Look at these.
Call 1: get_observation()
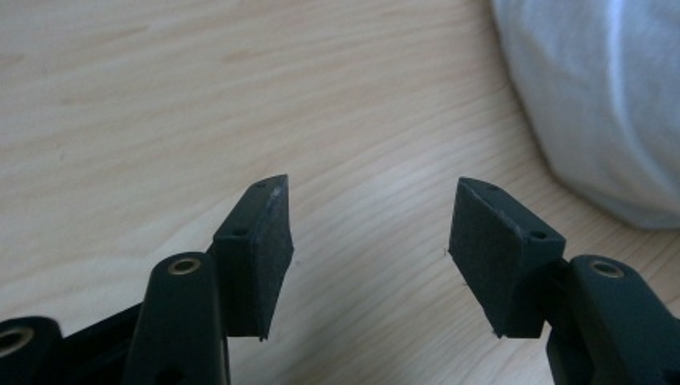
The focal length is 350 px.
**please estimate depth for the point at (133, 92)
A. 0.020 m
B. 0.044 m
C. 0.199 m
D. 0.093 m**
C. 0.199 m

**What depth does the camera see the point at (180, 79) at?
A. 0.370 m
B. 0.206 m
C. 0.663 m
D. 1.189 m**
B. 0.206 m

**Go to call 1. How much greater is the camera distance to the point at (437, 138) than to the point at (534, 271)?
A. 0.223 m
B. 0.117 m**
B. 0.117 m

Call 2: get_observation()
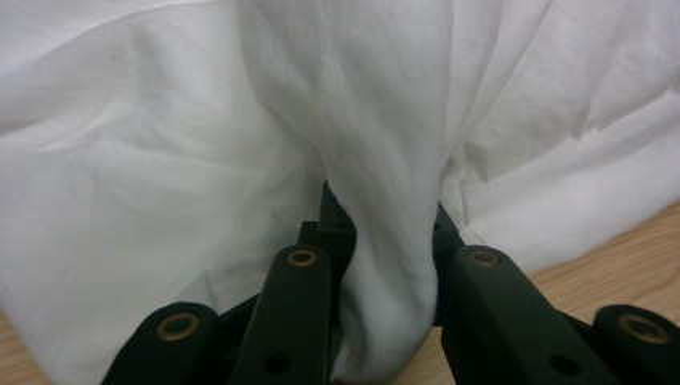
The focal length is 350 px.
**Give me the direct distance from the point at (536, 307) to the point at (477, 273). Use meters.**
0.012 m

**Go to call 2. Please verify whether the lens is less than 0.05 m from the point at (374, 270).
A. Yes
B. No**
B. No

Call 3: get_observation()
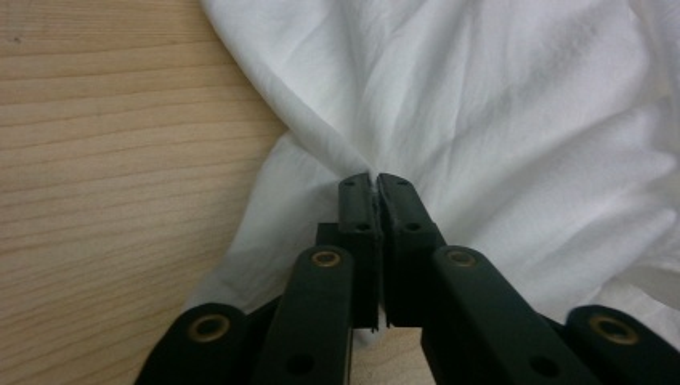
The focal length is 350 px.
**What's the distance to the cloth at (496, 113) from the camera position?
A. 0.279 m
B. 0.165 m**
B. 0.165 m

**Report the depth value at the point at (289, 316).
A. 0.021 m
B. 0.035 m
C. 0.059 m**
C. 0.059 m

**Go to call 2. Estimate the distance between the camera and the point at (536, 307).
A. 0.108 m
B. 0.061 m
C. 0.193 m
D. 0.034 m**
B. 0.061 m

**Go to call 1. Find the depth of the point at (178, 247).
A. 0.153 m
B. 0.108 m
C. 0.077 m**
A. 0.153 m

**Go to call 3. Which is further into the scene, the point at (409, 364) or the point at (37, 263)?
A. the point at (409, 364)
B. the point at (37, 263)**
A. the point at (409, 364)

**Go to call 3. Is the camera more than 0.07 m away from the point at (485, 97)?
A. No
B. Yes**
B. Yes

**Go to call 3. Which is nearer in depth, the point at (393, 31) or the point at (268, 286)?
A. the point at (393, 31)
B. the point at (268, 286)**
B. the point at (268, 286)

